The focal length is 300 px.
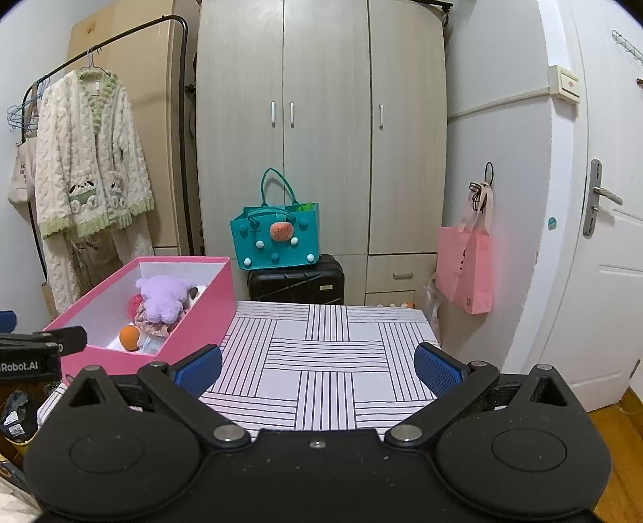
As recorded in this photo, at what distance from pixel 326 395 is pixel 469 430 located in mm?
335

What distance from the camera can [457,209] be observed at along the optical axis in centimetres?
114.1

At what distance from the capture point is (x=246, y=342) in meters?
0.472

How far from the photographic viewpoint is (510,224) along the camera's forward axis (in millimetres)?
760

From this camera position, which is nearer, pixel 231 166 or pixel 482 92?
pixel 482 92

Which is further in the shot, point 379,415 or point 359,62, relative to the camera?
point 359,62

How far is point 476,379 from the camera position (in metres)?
0.078

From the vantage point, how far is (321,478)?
4.6 cm

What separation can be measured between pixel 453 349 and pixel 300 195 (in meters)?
0.920

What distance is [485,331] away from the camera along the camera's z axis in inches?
35.82

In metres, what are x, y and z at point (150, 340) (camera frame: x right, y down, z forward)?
(-0.253, 0.093, 0.401)

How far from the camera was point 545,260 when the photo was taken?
0.639 m

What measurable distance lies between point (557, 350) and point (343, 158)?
3.527ft

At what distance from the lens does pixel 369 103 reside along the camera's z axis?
1042 millimetres

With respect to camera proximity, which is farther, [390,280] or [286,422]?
[390,280]

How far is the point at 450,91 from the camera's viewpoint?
106.8 cm

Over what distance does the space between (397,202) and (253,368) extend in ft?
3.356

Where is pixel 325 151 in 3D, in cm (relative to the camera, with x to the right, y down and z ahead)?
(3.4, -50.7, 111.0)

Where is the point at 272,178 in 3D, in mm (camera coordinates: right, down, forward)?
(-174, -400, 1132)

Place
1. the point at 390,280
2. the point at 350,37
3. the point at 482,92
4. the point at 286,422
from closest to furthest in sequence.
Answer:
the point at 286,422
the point at 482,92
the point at 350,37
the point at 390,280

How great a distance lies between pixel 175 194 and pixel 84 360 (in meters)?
1.141

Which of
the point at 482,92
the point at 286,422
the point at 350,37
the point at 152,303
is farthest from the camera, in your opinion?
the point at 350,37

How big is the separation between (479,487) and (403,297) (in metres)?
1.426
